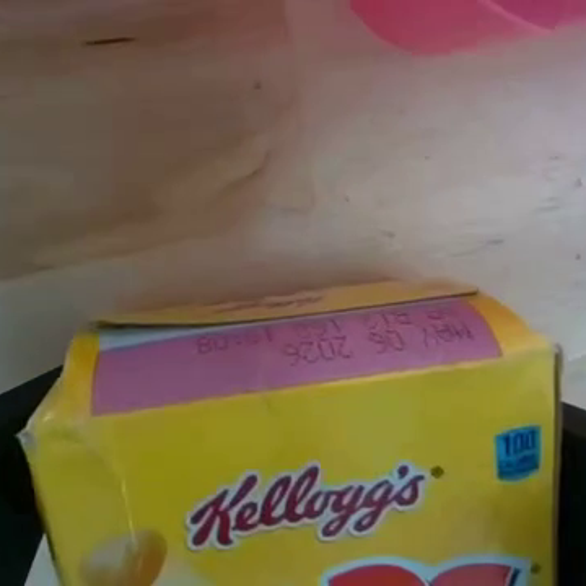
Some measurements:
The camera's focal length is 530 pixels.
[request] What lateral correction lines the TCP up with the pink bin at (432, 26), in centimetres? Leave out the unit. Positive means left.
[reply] -2.8
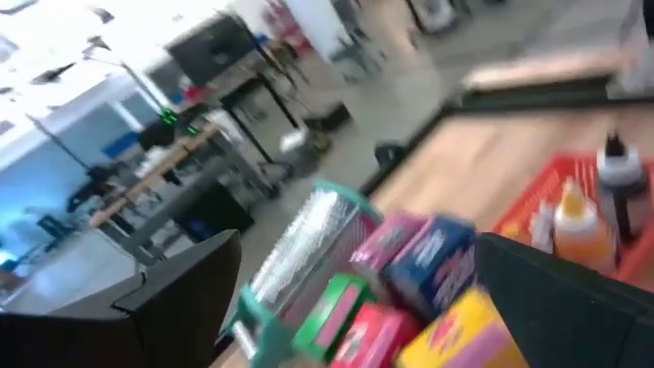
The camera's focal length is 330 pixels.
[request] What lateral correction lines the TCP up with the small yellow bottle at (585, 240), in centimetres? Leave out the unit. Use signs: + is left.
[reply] -18.1
